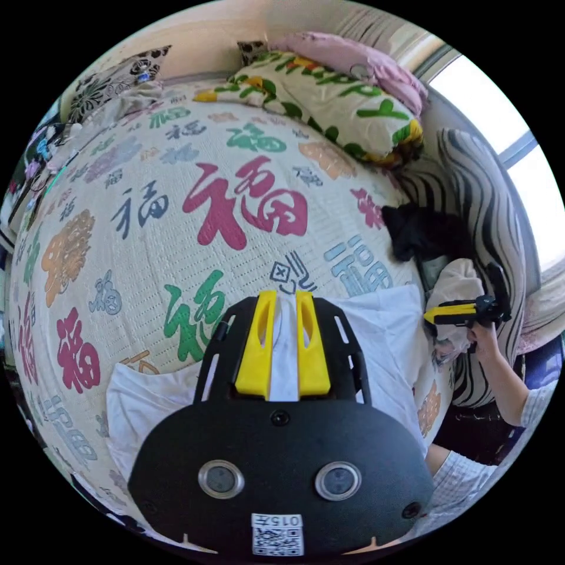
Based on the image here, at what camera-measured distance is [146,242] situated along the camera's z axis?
0.658 feet

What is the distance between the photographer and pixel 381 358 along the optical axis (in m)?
0.28

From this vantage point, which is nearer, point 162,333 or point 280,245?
point 162,333

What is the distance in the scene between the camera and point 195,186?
0.25 m

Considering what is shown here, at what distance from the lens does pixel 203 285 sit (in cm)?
21.2

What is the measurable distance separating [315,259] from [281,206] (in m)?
0.12

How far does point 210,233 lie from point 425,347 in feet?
1.88

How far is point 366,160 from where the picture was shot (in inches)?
18.85

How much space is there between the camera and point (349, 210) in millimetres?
355

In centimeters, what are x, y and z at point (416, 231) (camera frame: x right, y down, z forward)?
(37.3, -16.0, 36.6)

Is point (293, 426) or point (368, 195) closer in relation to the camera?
point (293, 426)

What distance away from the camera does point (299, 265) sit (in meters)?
0.27

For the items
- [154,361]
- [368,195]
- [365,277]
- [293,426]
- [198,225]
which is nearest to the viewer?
[293,426]

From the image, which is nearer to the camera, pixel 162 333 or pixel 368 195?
pixel 162 333

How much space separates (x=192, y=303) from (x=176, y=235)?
114 mm

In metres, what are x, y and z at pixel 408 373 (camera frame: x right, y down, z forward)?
(0.290, 0.202, 0.296)

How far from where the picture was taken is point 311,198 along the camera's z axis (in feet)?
1.05

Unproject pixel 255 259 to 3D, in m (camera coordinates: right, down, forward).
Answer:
(-0.045, -0.043, 0.245)

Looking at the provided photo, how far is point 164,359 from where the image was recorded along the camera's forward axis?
17.2 centimetres

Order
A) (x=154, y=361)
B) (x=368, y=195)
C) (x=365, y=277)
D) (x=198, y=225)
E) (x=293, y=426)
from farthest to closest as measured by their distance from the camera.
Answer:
(x=368, y=195) → (x=365, y=277) → (x=198, y=225) → (x=154, y=361) → (x=293, y=426)

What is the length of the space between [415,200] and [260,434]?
87.0 centimetres

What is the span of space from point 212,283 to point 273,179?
25.1 centimetres

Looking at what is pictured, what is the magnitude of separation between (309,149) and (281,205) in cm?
29.1
